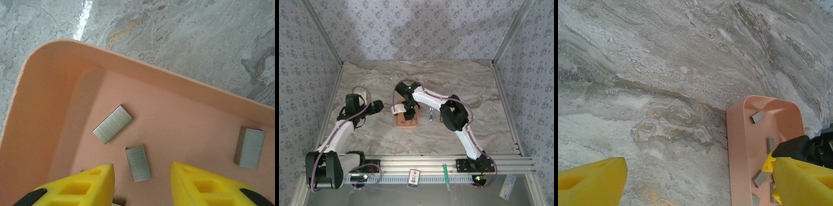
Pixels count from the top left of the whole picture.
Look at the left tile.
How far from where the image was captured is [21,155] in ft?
0.297

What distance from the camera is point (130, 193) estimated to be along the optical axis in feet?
0.401

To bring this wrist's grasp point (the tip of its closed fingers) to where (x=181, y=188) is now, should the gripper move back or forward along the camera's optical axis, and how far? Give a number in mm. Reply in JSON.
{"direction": "back", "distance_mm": 26}

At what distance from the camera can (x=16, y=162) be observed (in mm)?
89

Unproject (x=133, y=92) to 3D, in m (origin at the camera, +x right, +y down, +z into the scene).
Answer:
(-0.003, -0.008, 0.114)

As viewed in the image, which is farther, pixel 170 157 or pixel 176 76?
pixel 170 157

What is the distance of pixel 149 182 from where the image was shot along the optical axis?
12.0cm

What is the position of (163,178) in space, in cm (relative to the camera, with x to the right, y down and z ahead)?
(1.8, 5.4, 11.9)

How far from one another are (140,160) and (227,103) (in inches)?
2.61

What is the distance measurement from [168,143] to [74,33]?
0.099 metres

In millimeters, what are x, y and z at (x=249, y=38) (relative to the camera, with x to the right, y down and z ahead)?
(71, -41, 106)

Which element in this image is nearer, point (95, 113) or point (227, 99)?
point (227, 99)

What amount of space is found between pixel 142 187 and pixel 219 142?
0.063 m

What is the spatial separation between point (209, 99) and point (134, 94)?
0.155 ft

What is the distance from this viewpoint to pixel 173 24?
10.8 cm

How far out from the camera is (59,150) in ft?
0.400

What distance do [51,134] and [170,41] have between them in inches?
3.89

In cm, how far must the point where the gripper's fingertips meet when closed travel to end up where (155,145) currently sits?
2.7

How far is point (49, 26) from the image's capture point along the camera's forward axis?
0.371 feet

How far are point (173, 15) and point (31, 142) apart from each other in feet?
0.377

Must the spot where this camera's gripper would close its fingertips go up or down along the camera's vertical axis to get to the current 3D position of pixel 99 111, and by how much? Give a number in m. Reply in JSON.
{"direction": "up", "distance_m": 0.030}

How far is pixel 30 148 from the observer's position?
0.314ft

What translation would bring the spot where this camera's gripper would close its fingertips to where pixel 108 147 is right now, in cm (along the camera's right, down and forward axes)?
(-2.2, -0.4, 2.6)

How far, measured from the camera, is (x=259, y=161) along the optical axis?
0.114m
